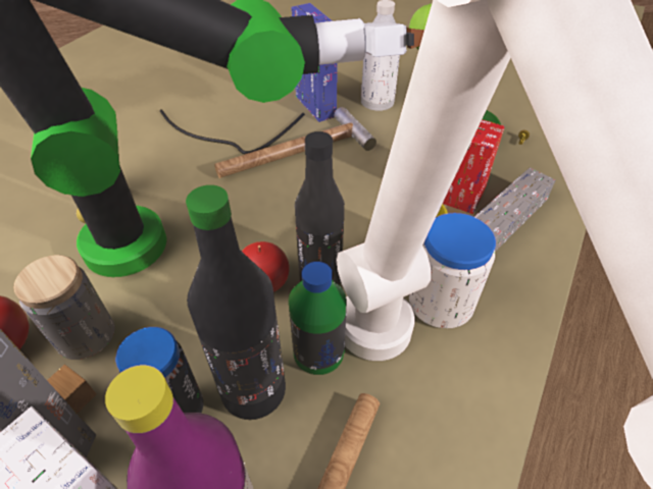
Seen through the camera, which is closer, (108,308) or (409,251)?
(409,251)

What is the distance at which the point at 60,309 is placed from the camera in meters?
0.525

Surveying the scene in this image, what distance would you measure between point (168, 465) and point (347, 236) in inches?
19.12

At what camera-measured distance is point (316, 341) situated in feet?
1.736

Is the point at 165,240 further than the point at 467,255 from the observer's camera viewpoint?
Yes

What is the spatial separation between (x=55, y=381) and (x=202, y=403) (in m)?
0.163

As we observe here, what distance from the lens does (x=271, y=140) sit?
0.890 m

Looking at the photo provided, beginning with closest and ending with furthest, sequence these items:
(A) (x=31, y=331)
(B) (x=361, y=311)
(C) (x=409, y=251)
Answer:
(C) (x=409, y=251)
(B) (x=361, y=311)
(A) (x=31, y=331)

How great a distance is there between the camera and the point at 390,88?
0.936 m

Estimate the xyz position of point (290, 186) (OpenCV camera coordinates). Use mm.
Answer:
(-60, -96, 814)

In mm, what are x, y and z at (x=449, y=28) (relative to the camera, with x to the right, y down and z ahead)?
(68, -120, 270)

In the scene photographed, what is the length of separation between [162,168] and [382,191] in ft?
1.797

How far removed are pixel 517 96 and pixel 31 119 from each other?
87.0 cm

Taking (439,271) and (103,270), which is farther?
(103,270)

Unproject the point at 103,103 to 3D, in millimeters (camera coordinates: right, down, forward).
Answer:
(-269, -171, 592)

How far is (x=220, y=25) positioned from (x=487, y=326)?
482 mm

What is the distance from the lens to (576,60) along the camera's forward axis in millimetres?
218

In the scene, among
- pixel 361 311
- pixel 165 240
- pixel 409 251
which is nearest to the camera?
pixel 409 251

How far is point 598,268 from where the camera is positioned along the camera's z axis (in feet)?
6.247

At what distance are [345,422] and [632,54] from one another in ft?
1.481

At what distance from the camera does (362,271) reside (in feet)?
1.627

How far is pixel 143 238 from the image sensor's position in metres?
0.687

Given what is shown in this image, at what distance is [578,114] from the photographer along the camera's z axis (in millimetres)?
224
